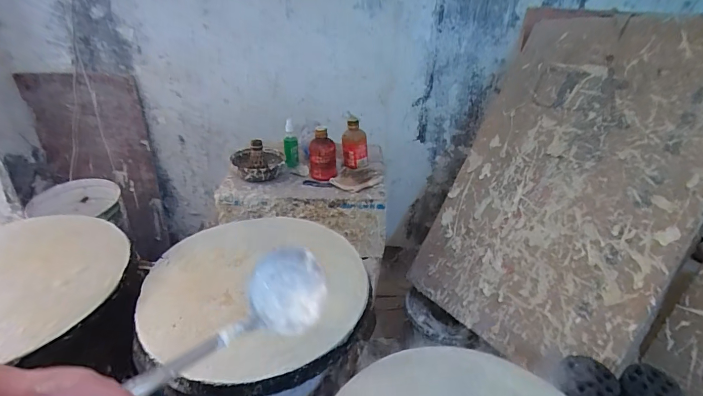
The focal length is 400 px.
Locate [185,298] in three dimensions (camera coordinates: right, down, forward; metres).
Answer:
(-0.278, 0.167, 0.669)

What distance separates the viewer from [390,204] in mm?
1848

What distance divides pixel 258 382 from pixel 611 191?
91.2 cm

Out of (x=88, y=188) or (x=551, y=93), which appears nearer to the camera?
(x=551, y=93)

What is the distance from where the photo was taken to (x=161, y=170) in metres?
1.73

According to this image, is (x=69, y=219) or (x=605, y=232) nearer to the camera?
(x=69, y=219)

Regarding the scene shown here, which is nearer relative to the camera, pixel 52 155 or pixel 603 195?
pixel 603 195

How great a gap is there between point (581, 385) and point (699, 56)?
76.9 centimetres

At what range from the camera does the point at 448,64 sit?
1437 millimetres

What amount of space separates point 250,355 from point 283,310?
0.18m

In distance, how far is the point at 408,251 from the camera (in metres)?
1.90

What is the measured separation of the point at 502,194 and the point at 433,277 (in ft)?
1.10

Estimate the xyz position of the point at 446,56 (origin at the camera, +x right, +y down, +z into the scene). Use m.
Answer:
(0.336, -0.501, 1.416)

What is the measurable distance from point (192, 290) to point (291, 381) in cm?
23.9

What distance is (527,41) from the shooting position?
1250 millimetres

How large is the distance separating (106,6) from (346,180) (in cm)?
107.7

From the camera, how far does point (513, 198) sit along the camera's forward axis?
116.6 cm

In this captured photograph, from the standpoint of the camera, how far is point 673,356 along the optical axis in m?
0.95

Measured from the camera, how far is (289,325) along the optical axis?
439 millimetres

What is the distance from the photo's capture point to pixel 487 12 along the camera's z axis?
1.36m

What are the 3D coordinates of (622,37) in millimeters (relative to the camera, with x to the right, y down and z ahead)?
(710, -421, 1047)

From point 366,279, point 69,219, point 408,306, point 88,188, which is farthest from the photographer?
point 88,188

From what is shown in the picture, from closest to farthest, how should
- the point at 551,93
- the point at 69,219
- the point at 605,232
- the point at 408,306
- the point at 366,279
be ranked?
the point at 366,279, the point at 69,219, the point at 605,232, the point at 551,93, the point at 408,306
